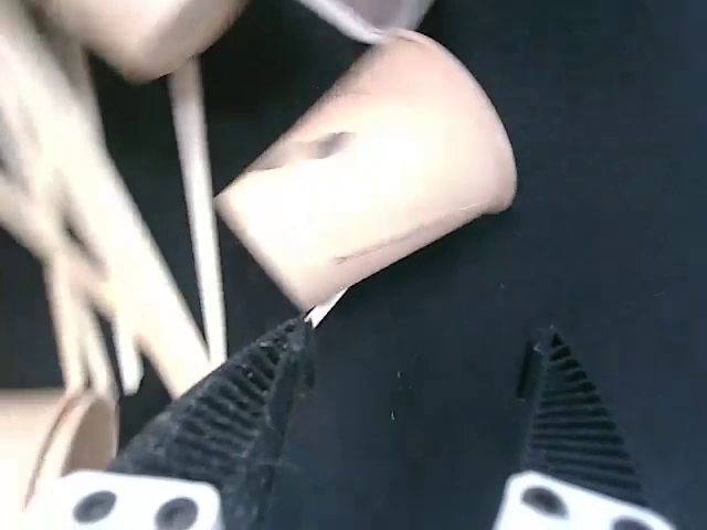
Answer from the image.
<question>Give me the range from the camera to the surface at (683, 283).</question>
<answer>Seen from the camera, the surface at (683, 283) lies at a depth of 26.8 centimeters.</answer>
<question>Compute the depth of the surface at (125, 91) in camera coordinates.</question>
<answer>In this image, the depth of the surface at (125, 91) is roughly 19.9 centimeters.</answer>
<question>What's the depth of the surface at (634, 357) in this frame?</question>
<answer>The surface at (634, 357) has a depth from the camera of 26.0 centimeters.</answer>
